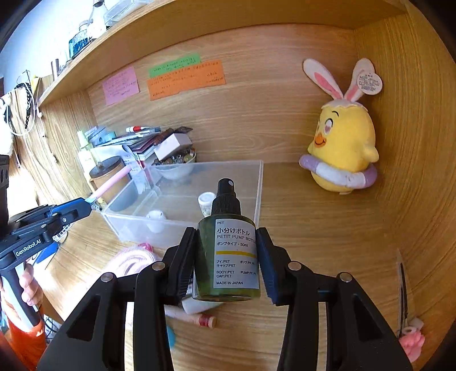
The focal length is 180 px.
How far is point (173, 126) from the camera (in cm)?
43.9
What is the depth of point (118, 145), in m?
0.337
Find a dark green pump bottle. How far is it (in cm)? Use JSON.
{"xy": [225, 262], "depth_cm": 8.6}
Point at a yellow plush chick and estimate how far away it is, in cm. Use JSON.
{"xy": [344, 139], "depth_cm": 22.6}
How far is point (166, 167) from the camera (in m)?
0.358
